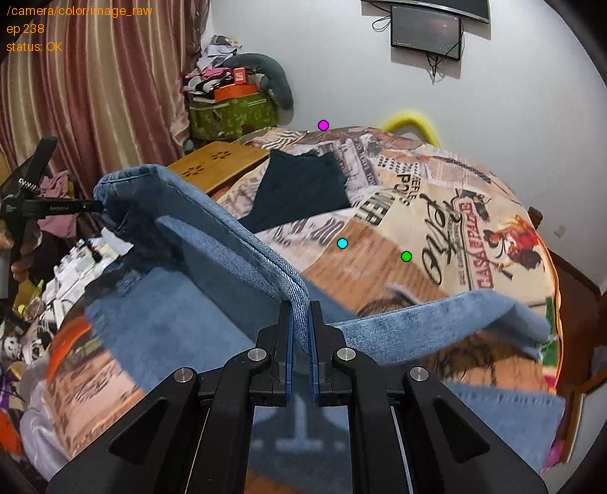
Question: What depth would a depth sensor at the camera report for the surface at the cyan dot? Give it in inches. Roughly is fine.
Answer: 13 inches

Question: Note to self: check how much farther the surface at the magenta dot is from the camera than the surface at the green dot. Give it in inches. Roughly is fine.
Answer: 46 inches

